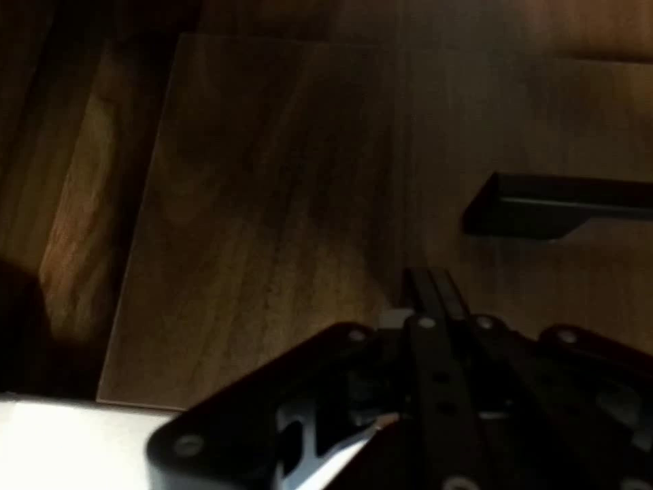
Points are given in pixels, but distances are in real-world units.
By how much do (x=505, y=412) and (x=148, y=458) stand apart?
0.066 m

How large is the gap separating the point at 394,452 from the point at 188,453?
1.36 inches

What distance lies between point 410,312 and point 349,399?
32 millimetres

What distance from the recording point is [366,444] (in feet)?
0.291

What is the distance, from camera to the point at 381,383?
12.3cm

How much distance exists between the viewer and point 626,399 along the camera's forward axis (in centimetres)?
10.6

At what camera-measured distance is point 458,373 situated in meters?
0.098

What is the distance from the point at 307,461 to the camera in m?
0.106

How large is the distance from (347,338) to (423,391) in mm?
29

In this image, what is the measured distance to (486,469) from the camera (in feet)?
0.236

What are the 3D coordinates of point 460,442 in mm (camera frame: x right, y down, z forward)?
(21, 30, 76)

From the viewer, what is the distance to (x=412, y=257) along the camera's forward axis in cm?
19.2

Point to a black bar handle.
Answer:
(615, 205)

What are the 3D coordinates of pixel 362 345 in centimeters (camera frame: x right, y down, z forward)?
(0.8, 2.3, 11.6)

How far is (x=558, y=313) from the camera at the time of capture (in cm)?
18.4
